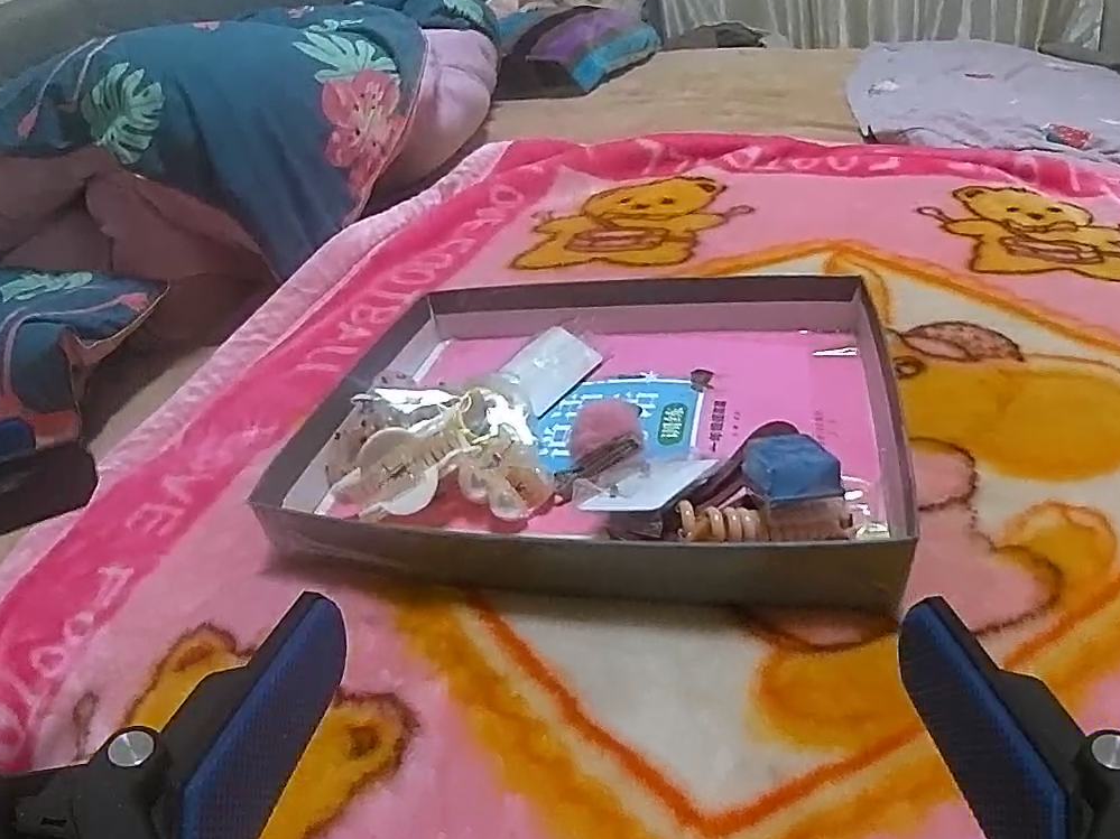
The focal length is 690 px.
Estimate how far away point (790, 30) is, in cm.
238.2
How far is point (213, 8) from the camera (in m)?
1.298
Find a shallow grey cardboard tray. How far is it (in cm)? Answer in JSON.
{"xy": [768, 575], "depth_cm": 25.2}
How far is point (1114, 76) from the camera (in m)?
1.171
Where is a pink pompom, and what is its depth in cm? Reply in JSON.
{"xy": [612, 418], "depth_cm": 32.8}
